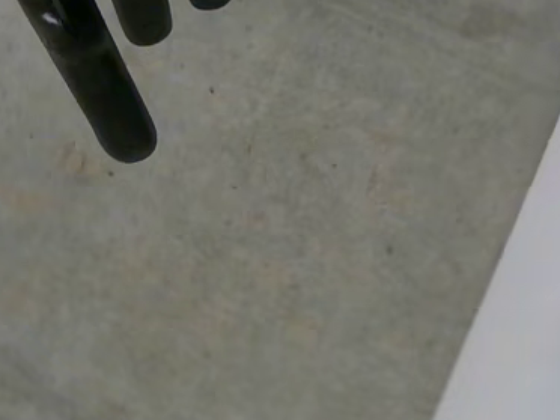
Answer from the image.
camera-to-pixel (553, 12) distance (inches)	22.1
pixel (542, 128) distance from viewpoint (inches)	21.9
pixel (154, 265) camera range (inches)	22.4
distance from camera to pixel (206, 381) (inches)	22.2
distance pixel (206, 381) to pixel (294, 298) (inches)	4.5
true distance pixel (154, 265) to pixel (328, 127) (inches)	8.4
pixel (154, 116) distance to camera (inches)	22.6
